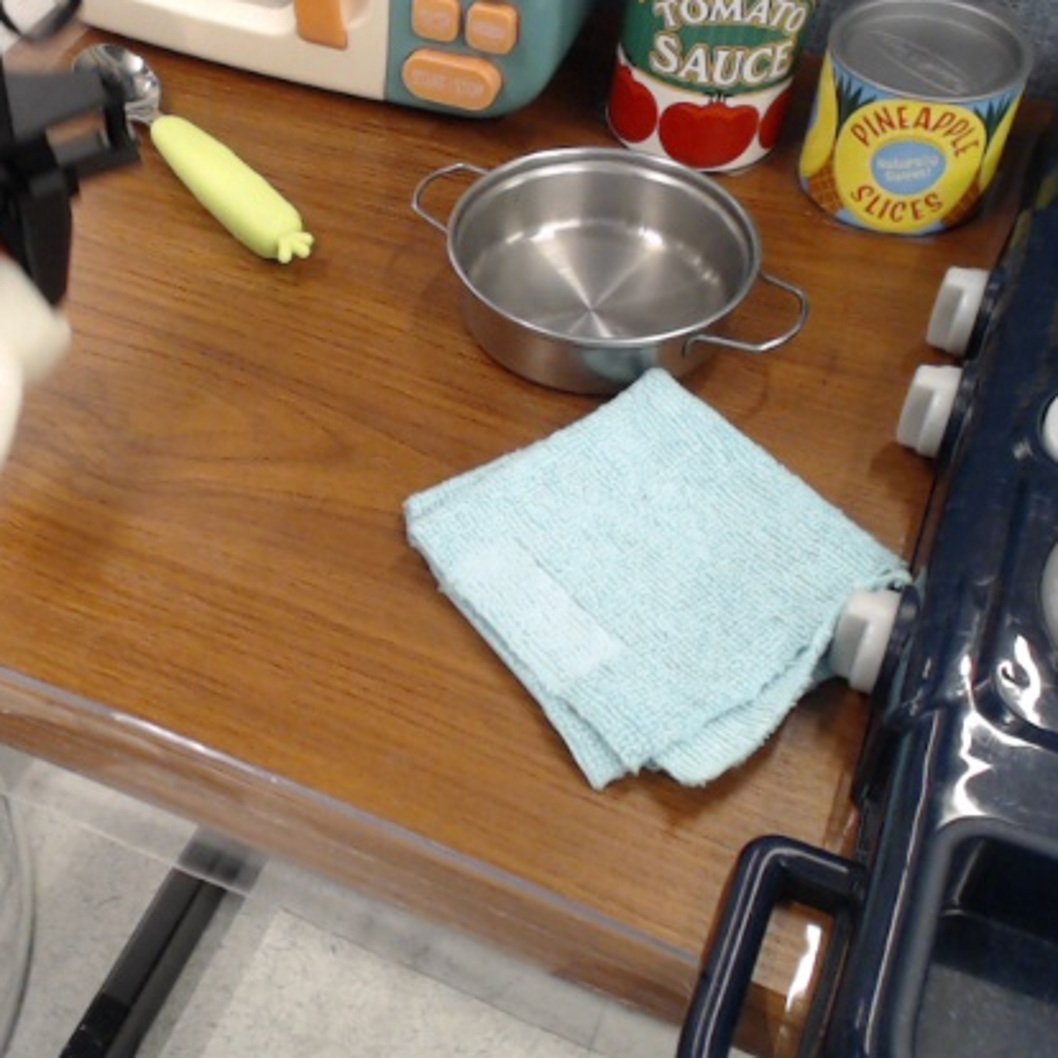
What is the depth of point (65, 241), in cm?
43.7
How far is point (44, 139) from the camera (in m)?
0.421
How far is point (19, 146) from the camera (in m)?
0.421
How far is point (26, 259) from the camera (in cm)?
44.7
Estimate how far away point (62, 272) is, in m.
0.446
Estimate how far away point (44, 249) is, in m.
0.435
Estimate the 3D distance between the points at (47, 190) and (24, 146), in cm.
1.3
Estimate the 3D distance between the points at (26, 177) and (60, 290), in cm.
4.0
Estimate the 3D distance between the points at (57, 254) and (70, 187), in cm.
2.3
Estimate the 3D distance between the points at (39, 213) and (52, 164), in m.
0.014
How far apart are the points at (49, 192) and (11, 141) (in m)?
0.020
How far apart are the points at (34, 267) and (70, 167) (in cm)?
3.6
